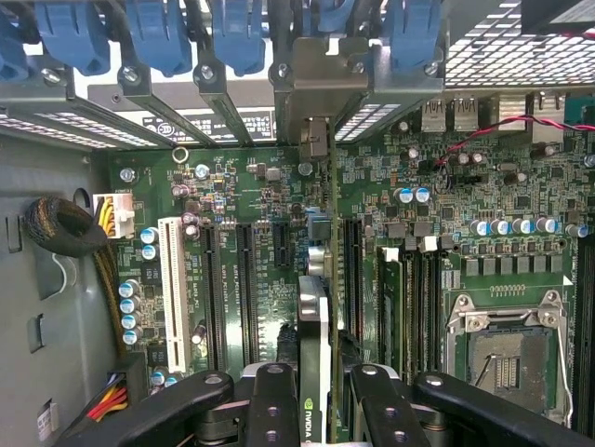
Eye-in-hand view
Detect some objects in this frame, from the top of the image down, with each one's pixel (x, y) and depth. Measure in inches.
1. blue plastic clip: [411, 28]; 3.4 in
2. blue plastic clip: [73, 33]; 3.2 in
3. blue plastic clip: [160, 40]; 3.3 in
4. blue plastic clip: [242, 48]; 3.4 in
5. white power connector: [118, 222]; 7.3 in
6. black braided cable: [60, 226]; 5.8 in
7. black expansion slot: [352, 228]; 8.2 in
8. black expansion slot: [281, 230]; 8.2 in
9. black expansion slot: [244, 239]; 8.3 in
10. black expansion slot: [210, 261]; 8.2 in
11. green computer motherboard: [469, 272]; 8.4 in
12. white expansion slot: [175, 297]; 7.9 in
13. black expansion slot: [580, 303]; 8.7 in
14. black expansion slot: [411, 322]; 8.6 in
15. black expansion slot: [384, 330]; 8.5 in

